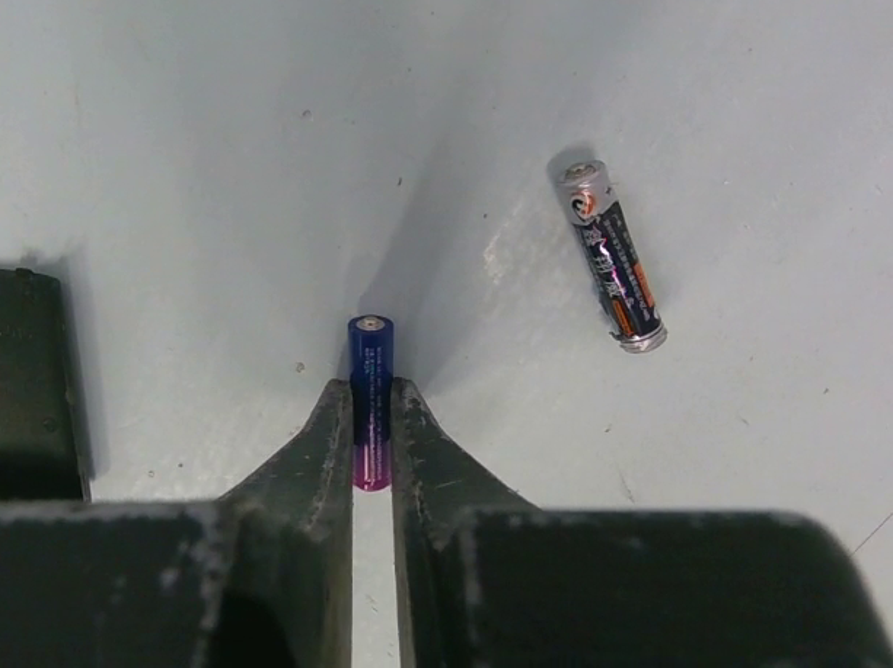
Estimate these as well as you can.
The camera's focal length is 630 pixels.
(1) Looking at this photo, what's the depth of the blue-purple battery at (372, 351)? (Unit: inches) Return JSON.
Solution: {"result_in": 5.5}
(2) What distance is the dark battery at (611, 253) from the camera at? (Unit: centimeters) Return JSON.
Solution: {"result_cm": 12.7}
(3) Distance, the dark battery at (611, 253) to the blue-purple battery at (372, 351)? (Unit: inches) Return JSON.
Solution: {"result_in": 2.1}
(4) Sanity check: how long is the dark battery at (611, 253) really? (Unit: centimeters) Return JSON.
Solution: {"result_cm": 4.4}
